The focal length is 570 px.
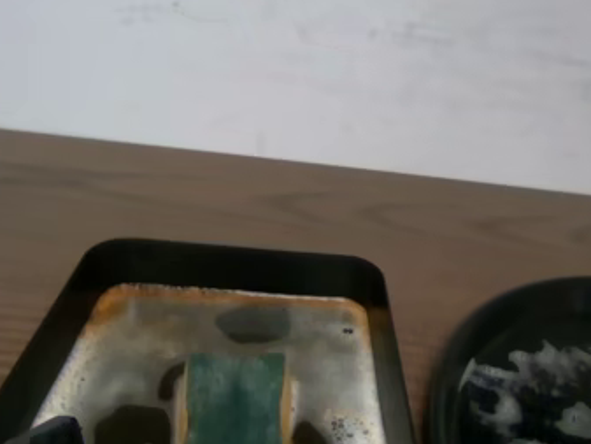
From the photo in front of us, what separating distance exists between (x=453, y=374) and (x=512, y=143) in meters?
0.344

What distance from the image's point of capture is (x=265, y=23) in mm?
559

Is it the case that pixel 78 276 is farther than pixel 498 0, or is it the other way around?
pixel 498 0

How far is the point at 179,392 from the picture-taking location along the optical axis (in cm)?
30.1

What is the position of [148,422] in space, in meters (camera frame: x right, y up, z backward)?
(-0.073, -0.100, -0.287)

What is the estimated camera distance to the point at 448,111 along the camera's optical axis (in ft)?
1.908

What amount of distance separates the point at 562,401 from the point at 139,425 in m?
0.240

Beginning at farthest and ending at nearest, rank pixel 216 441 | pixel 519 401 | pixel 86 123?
pixel 86 123
pixel 519 401
pixel 216 441

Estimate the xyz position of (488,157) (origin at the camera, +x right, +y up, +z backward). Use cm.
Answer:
(20.8, 6.9, -60.0)

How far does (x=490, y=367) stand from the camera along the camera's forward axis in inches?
13.58

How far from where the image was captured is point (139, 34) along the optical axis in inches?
22.59

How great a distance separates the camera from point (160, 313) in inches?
14.34

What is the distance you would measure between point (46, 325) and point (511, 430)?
256 mm

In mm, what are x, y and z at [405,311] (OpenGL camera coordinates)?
(79, -64, -400)

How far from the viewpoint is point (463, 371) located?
0.338 m

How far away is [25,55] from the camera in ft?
1.945

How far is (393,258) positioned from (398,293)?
0.049m

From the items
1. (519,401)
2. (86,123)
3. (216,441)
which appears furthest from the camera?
(86,123)

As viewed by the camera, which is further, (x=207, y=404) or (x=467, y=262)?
(x=467, y=262)

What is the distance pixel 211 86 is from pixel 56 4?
0.159 meters

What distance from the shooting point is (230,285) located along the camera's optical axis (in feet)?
1.263

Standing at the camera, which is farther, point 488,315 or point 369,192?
point 369,192

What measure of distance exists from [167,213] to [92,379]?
0.699 feet
